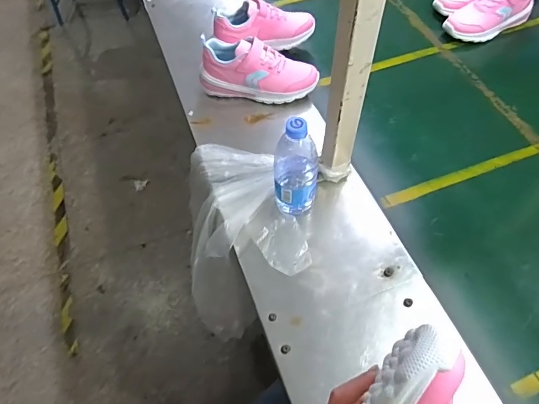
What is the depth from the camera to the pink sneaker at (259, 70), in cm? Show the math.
Opposite edges: (200, 61), (319, 79)
True span across the view: about 25.7 cm
Span in pixels = sqrt((319 - 200)^2 + (79 - 61)^2) = 120 px
Focal length: about 400 px
Distance from the camera = focal length * true span / span in pixels = 400 * 25.7 / 120 = 85.7 cm
